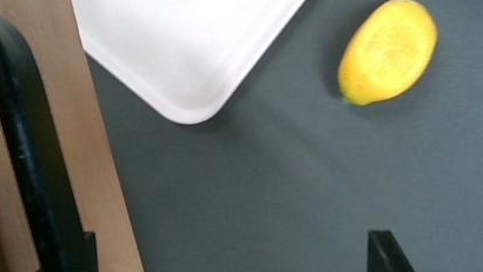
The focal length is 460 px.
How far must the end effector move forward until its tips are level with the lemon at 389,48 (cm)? I'd say 17 cm.
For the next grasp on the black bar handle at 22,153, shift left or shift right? Left, that's it.
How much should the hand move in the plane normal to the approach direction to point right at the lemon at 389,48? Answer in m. Shift 0.10 m right and 0.06 m up.
